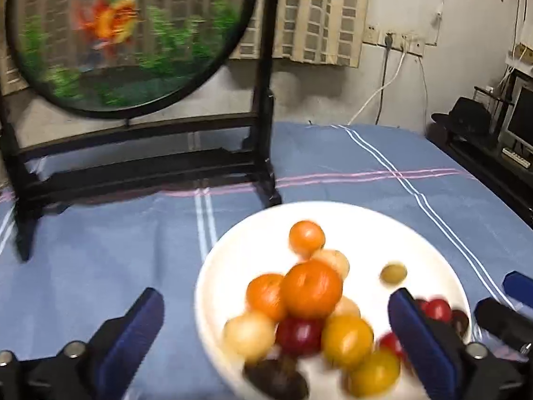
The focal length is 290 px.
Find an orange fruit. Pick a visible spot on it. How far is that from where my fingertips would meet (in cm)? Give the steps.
Where the fingertips would meet: pixel (274, 283), depth ≈ 13.1 cm
Orange fruit: pixel (312, 287), depth ≈ 19.2 cm
Forward = object depth - fingertip depth = 19.2 - 13.1 = 6.1 cm
Right of the fingertips ≈ 2.6 cm
Down from the fingertips ≈ 1.9 cm
Total distance = √(forward² + right² + down²) = √(6.1² + 2.6² + 1.9²) = 6.9 cm
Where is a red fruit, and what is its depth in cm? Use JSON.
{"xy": [299, 337], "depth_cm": 19.4}
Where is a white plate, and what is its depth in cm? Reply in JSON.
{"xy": [373, 239], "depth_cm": 31.9}
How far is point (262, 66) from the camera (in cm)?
32.4
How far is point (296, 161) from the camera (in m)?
0.463
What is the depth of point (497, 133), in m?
1.193
